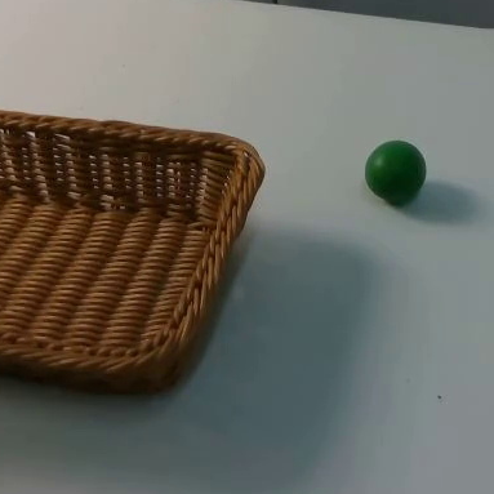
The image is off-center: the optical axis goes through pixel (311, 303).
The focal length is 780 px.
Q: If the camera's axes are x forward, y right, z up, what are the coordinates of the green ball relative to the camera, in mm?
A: [547, 58, 96]
